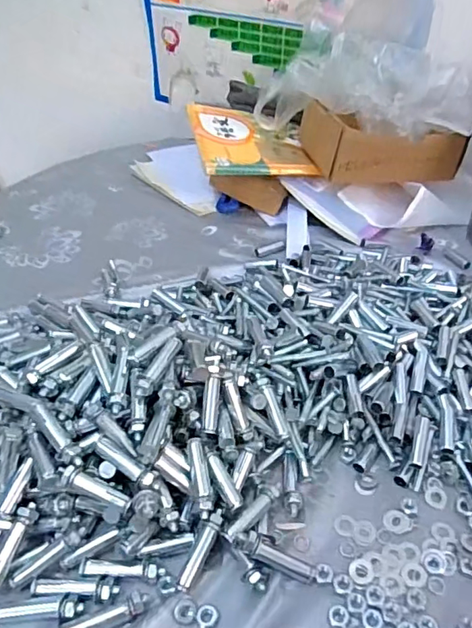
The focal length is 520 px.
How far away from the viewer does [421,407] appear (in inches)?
17.09

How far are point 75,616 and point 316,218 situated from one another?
1.728 ft

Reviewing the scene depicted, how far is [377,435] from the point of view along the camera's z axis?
406mm

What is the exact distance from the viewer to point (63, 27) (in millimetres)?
1045

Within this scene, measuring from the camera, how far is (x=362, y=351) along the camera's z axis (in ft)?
1.437

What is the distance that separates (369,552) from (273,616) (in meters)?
0.079

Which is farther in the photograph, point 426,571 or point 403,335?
point 403,335

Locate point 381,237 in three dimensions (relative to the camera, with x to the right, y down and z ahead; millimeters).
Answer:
(195, -101, 679)

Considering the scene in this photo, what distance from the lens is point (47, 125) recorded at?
1170 mm

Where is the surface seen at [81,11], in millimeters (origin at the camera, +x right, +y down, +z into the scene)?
(-287, -569, 1006)

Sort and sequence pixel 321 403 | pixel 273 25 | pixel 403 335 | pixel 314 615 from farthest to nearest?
pixel 273 25 → pixel 403 335 → pixel 321 403 → pixel 314 615

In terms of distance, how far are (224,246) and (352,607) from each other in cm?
44.6

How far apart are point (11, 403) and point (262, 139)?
0.508m

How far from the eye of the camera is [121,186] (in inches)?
31.36

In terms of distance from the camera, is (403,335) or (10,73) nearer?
(403,335)

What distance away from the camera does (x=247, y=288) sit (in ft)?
1.742

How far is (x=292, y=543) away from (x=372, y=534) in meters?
0.059

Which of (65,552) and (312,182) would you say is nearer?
(65,552)

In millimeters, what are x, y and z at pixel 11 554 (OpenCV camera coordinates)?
(-144, 155, 337)

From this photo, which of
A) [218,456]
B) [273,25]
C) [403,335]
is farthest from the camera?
[273,25]

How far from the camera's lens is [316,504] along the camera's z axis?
0.376 m

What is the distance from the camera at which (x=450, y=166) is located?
66.9cm

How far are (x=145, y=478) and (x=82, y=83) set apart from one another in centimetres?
96.9
